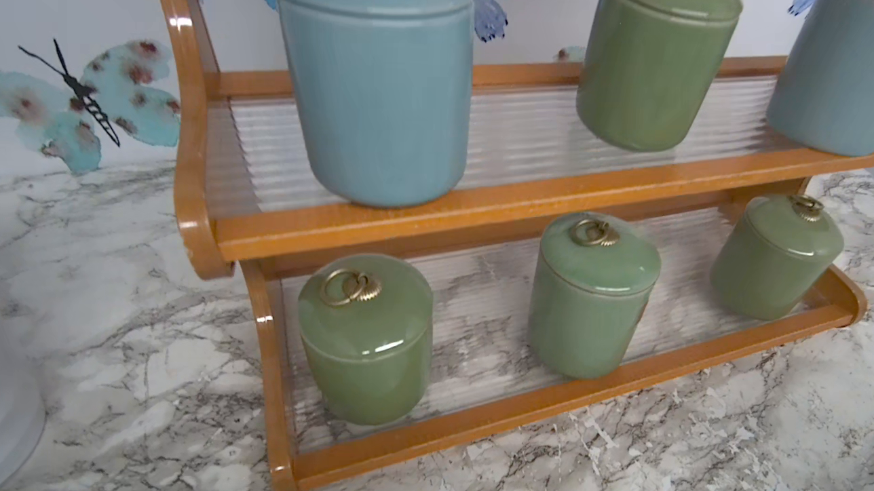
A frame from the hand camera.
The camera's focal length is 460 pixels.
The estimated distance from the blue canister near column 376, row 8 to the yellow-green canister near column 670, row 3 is 15.2 centimetres.
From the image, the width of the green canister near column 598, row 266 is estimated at 7.3 centimetres.
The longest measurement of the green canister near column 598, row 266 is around 10.6 centimetres.
